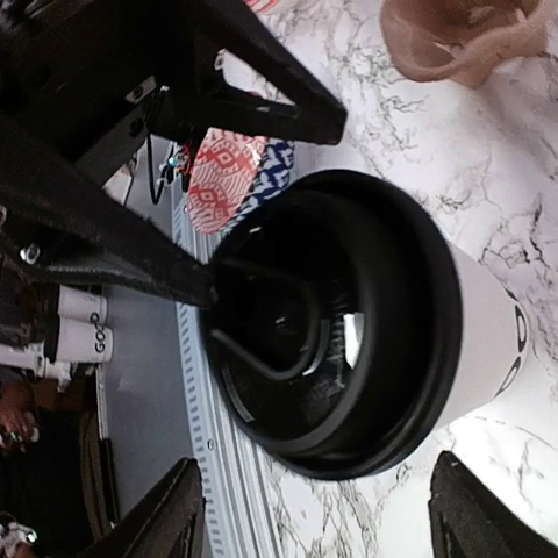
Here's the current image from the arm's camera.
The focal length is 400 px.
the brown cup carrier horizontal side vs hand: right
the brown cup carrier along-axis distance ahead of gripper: 19.0 cm
